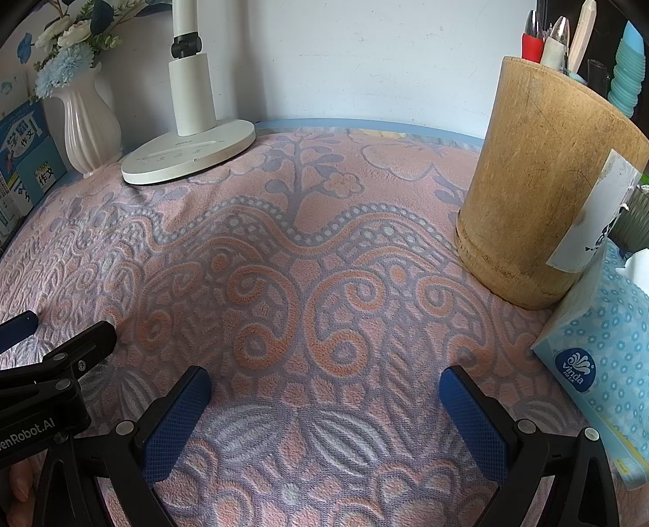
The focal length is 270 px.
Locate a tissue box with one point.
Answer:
[615, 358]

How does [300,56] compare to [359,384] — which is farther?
[300,56]

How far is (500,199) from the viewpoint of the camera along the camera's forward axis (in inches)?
4.40

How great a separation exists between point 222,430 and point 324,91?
37.5 cm

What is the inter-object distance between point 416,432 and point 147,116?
0.493m

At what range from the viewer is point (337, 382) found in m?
0.104

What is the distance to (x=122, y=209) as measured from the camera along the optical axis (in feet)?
0.637

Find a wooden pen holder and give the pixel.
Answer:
(549, 182)

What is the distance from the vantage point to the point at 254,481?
7.5 cm

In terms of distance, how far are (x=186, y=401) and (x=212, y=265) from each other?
0.084 m

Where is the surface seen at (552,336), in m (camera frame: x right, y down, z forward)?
(0.107, 0.031, 0.091)

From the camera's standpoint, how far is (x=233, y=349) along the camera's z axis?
11.4cm

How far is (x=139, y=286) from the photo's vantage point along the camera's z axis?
13.7cm

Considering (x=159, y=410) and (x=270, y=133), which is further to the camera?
(x=270, y=133)

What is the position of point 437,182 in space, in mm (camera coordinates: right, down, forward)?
(94, -69, 207)

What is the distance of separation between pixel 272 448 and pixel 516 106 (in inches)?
6.92

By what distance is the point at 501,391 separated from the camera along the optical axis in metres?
0.096

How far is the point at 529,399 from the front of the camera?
0.090 meters

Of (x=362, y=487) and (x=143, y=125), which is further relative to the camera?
(x=143, y=125)
